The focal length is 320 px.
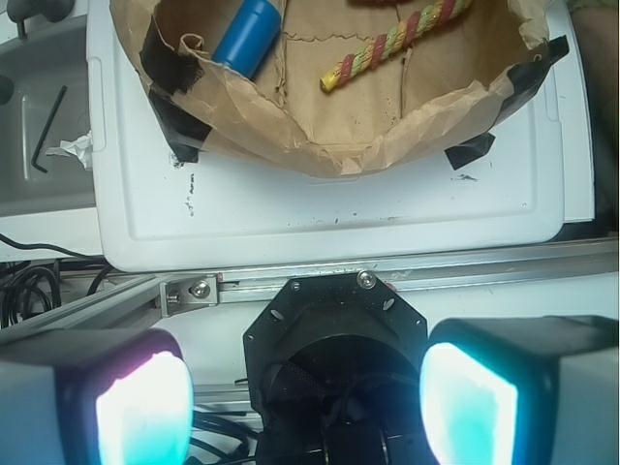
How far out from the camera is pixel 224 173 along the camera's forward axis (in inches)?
10.20

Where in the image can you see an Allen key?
[44, 132]

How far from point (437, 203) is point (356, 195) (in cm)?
6.6

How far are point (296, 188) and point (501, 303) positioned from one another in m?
0.20

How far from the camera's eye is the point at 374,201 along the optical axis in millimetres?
256

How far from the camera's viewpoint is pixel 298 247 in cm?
25.8

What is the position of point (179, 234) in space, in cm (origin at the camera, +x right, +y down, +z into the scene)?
(-9.4, -0.2, 26.0)

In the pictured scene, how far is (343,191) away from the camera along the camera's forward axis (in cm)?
25.7

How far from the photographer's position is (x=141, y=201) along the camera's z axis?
10.26 inches

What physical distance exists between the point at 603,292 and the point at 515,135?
0.16m

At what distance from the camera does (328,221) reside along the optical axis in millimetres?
257

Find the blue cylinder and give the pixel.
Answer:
(245, 34)

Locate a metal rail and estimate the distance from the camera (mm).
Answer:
[407, 276], 260 mm

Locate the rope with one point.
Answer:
(397,44)

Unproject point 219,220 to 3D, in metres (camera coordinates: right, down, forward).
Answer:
(-0.061, -0.013, 0.259)

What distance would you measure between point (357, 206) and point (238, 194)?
0.10 metres

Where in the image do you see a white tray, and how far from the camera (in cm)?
(320,217), 25.7 cm

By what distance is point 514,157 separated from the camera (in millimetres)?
253

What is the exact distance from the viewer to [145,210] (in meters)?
0.26
